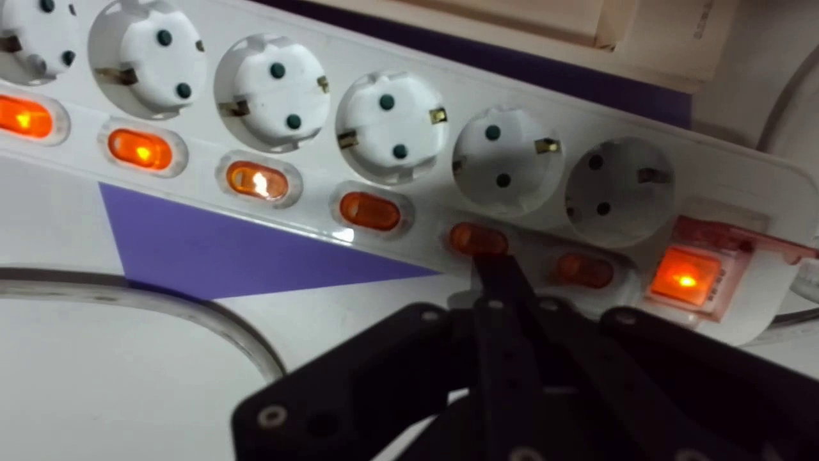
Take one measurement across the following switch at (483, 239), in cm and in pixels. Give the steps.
True span: about 2.2 cm
Edge pixels: (448, 239), (507, 239)
Span in pixels = 507 - 448 = 59 px
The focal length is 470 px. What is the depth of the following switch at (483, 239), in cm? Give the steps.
Depth = focal length * true span / span in pixels = 470 * 2.2 / 59 = 17.5 cm
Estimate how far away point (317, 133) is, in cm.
16.2
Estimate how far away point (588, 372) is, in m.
0.093
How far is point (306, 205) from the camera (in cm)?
17.2
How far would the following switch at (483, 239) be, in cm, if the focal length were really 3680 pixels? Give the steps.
Depth = focal length * true span / span in pixels = 3680 * 2.2 / 59 = 137.2 cm
